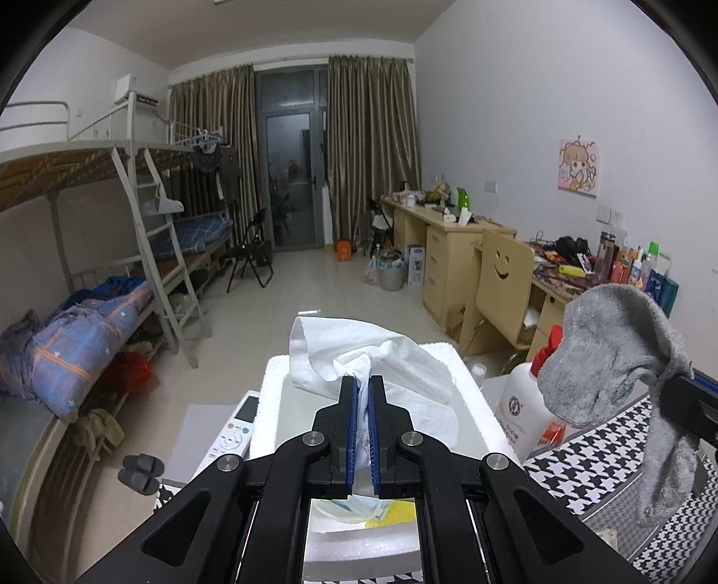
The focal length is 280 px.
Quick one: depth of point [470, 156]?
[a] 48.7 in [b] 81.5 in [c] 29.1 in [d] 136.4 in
b
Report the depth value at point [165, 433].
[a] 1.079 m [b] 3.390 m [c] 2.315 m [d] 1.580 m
a
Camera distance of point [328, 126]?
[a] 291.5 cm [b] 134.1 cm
a
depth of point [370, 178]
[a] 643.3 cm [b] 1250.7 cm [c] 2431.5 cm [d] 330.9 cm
d
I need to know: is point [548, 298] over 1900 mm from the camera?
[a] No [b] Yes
a
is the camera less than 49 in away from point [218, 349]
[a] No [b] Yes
a
